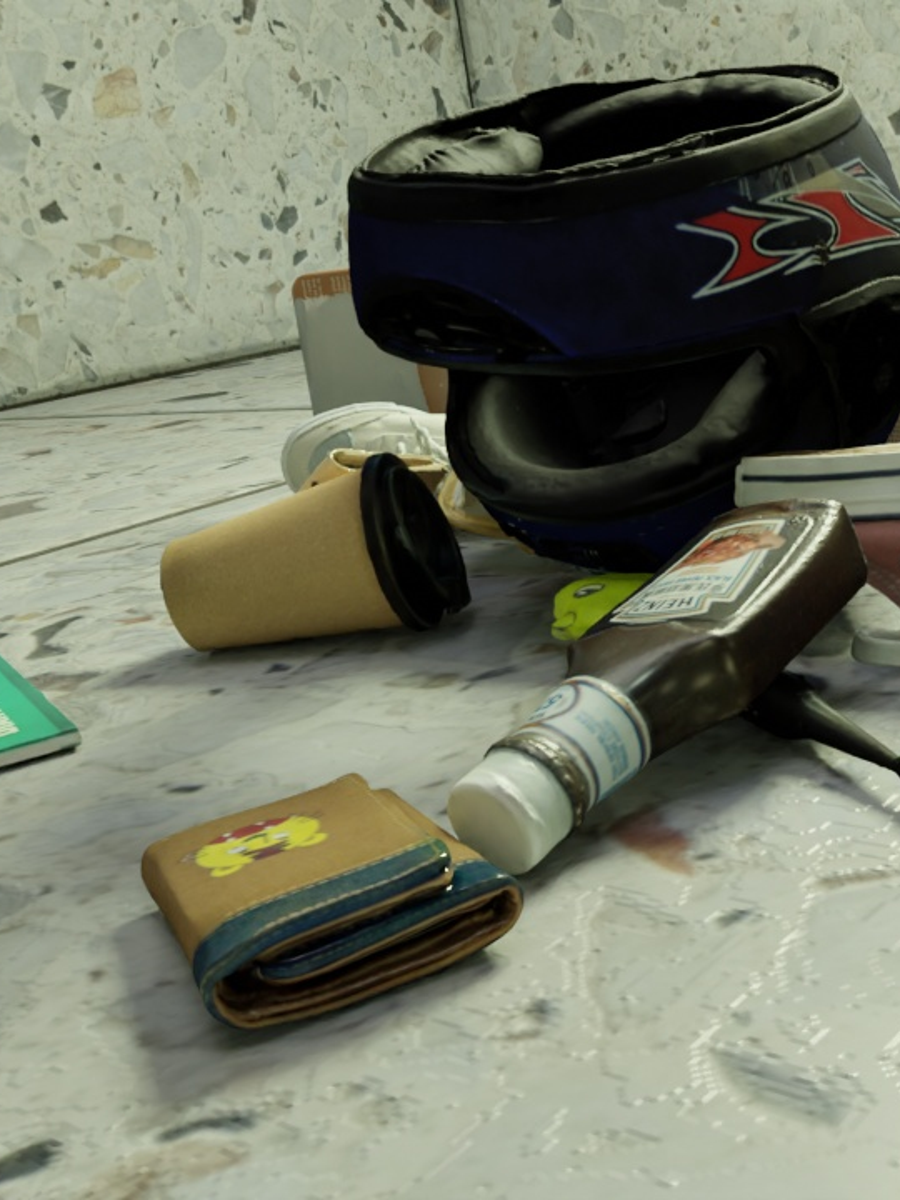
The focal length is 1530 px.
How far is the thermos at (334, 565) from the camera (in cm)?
78.4
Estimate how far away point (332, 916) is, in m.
0.44
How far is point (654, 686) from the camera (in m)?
0.52
